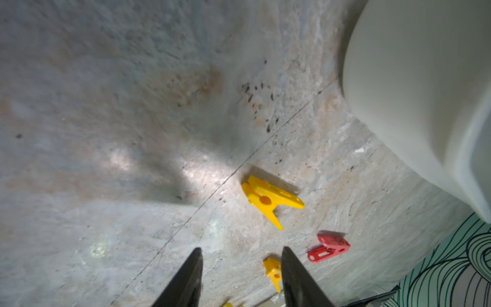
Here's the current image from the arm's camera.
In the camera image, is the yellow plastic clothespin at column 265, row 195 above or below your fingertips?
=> Above
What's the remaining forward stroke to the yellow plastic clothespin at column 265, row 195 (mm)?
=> About 31mm
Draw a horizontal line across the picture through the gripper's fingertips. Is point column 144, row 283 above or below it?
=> Below
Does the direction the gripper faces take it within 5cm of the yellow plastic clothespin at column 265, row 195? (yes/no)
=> Yes
